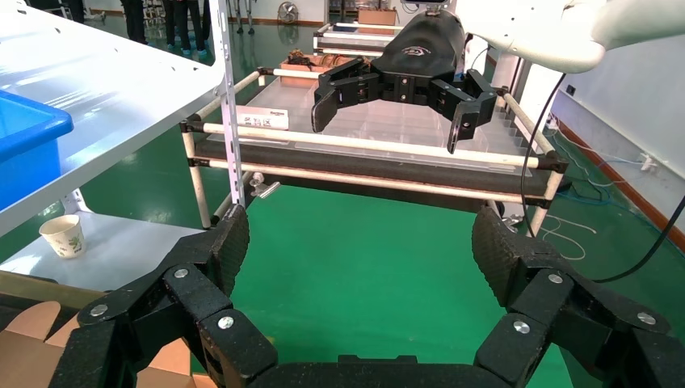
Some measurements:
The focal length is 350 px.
Query: distance from camera to the roller rack at pixel (372, 161)? Answer in m. Return JSON.
Result: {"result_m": 1.051}
Query: how far away is pixel (432, 350) from the camera in this shot
Answer in m. Return JSON.
Result: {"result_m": 0.520}
Query: how far away is pixel (432, 350) from the roller rack at pixel (372, 161)
Answer in m. Return JSON.
Result: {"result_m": 0.630}
Query: Depth reading at pixel (355, 74)? Answer in m. Return JSON.
Result: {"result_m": 0.323}
Query: Tell me the distance from the viewpoint to pixel (106, 179). Answer in m. Return JSON.
Result: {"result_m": 2.428}
Query: From this vantage point, how far off is pixel (35, 180)? Answer in m. Return JSON.
Result: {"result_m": 0.318}
Query: In this picture, how far from the camera is pixel (144, 157)? Answer in m. Return JSON.
Result: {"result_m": 2.696}
Query: Looking at this photo, what's the depth of pixel (452, 169)? Answer in m. Return JSON.
Result: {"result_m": 1.021}
